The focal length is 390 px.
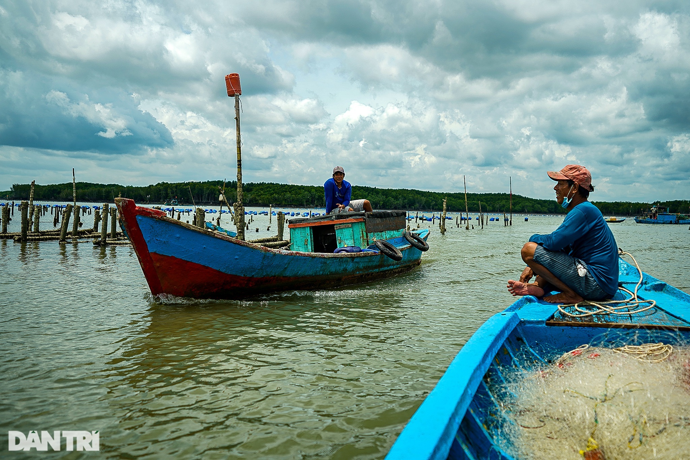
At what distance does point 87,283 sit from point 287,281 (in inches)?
226

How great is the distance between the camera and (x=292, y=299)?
27.0ft

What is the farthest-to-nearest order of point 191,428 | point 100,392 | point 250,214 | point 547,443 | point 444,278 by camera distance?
1. point 250,214
2. point 444,278
3. point 100,392
4. point 191,428
5. point 547,443

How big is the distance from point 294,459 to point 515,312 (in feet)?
7.56

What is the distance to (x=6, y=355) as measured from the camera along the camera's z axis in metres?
4.90

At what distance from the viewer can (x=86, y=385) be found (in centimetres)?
405

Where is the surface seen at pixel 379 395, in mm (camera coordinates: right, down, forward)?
(336, 1620, 3865)

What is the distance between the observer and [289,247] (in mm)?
12578

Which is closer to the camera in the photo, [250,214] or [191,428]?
[191,428]

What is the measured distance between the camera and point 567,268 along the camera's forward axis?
431 centimetres

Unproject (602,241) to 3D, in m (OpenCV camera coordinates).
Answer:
(2.82, 0.13, 4.31)

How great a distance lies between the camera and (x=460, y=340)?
5.65 meters

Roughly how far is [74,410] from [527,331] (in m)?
4.16

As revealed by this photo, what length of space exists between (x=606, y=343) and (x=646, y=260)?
57.7ft

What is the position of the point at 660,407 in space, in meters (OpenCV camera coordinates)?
(1.89, 1.06, 2.35)

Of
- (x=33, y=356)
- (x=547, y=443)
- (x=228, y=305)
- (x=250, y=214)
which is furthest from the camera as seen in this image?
(x=250, y=214)

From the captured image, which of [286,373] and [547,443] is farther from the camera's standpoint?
[286,373]

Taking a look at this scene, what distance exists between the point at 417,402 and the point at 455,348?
5.72 ft

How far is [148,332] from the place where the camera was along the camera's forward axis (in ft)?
19.5

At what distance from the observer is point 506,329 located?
10.6 feet

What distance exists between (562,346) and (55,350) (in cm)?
594

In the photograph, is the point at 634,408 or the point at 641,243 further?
the point at 641,243

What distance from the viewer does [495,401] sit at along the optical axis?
2.48 meters
